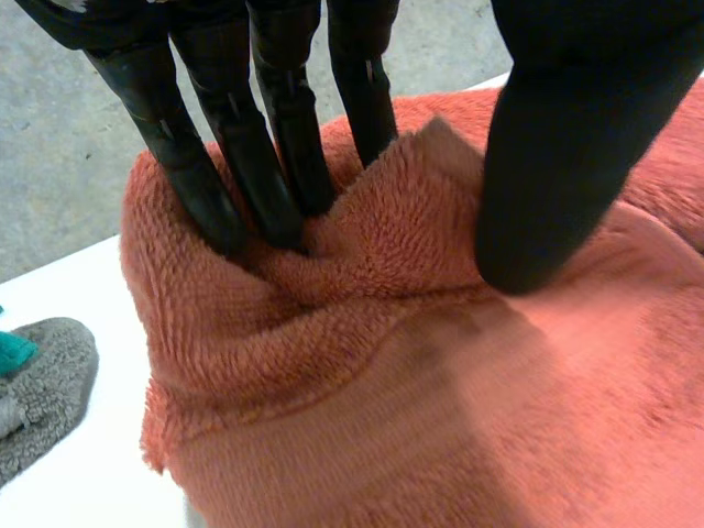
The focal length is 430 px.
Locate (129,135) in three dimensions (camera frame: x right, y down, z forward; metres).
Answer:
(-0.279, -0.165, 0.535)

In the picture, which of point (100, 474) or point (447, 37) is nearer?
point (100, 474)

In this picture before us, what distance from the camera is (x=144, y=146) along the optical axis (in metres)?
0.546

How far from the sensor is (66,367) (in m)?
0.212

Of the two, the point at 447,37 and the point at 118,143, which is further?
the point at 447,37

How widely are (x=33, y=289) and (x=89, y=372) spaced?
30.7 centimetres

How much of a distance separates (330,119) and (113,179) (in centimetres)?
30.6

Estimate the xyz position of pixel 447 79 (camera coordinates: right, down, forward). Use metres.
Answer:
(0.154, -0.309, 0.705)

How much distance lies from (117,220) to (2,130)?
0.487ft

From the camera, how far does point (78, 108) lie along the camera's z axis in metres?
0.504

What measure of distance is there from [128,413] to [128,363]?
0.159ft

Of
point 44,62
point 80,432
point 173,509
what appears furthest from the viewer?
point 44,62

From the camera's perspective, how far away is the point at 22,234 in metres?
0.517

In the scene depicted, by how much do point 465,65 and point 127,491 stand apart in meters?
0.745

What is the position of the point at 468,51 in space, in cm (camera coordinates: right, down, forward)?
(18.9, -35.7, 70.7)

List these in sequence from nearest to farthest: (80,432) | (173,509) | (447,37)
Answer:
(173,509) < (80,432) < (447,37)

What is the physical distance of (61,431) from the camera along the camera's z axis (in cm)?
19.3

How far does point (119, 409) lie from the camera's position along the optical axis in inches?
8.09

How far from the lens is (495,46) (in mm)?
727

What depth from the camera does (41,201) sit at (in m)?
0.515

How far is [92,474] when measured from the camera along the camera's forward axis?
0.173 meters

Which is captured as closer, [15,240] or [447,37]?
[15,240]

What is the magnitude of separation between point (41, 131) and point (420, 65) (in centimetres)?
52.7
